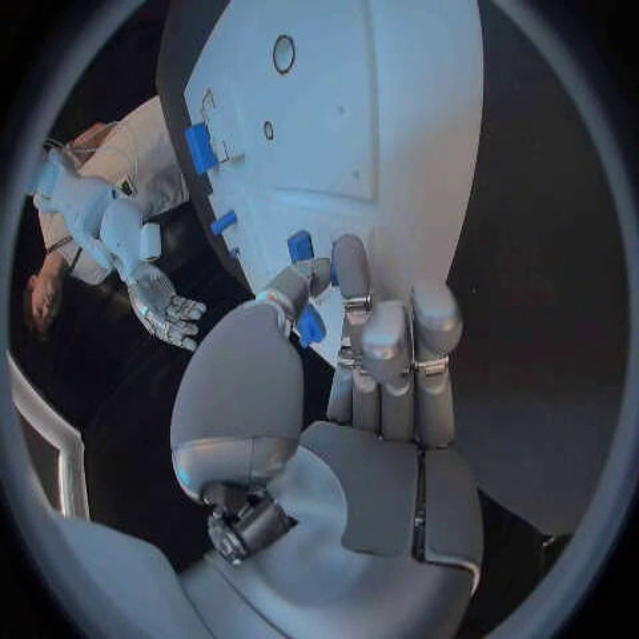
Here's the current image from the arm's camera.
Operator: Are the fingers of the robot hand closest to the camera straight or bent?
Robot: Bent
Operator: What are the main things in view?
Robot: Two robot hands, a white board, blue pieces, a person
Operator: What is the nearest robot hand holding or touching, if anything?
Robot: Its thumb and index finger are at a small blue piece by the white board, seemingly pinching it.
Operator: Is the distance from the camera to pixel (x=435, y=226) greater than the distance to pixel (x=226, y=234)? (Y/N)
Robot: N
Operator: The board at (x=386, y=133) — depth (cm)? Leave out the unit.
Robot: 6.8
